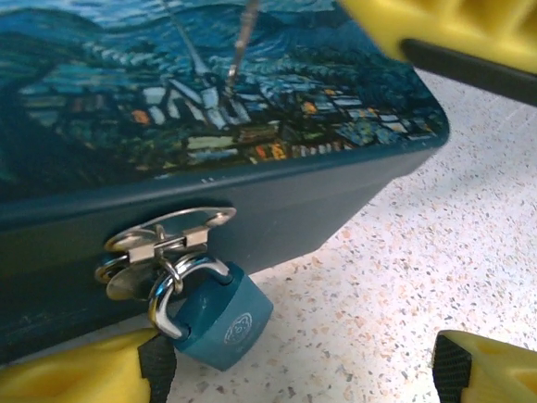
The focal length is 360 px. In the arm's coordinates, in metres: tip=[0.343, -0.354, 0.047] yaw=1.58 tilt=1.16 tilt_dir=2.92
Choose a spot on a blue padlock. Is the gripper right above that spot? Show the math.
Blue padlock: at (215, 319)
Going straight down, the gripper lands at: (254, 374)
Error right in the picture ≈ -0.022 m
Error up in the picture ≈ 0.005 m
Picture right, in the arm's axes = (cos(yaw), sin(yaw)) = (cos(1.58), sin(1.58)) = (-0.009, 1.000)
Picture up, in the arm's axes = (-sin(yaw), cos(yaw)) = (-1.000, -0.009)
Move = error right × picture right + error up × picture up = -0.022 × (-0.009, 1.000) + 0.005 × (-1.000, -0.009) = (-0.005, -0.022) m
New position = tip + move = (0.343, -0.354) + (-0.005, -0.022) = (0.338, -0.376) m
Length of the move = √((-0.005)² + (-0.022)²) = 0.023 m
Lined up (within 0.02 m)? 0.023 ≥ 0.02, so no
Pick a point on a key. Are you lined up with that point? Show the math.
Key: at (243, 36)
Going straight down, the gripper lands at: (254, 374)
Error right in the picture ≈ -0.037 m
Error up in the picture ≈ 0.053 m
Picture right, in the arm's axes = (cos(yaw), sin(yaw)) = (cos(1.58), sin(1.58)) = (-0.009, 1.000)
Picture up, in the arm's axes = (-sin(yaw), cos(yaw)) = (-1.000, -0.009)
Move = error right × picture right + error up × picture up = -0.037 × (-0.009, 1.000) + 0.053 × (-1.000, -0.009) = (-0.053, -0.037) m
New position = tip + move = (0.343, -0.354) + (-0.053, -0.037) = (0.290, -0.391) m
Length of the move = √((-0.053)² + (-0.037)²) = 0.065 m
Lined up (within 0.02 m)? 0.065 ≥ 0.02, so no
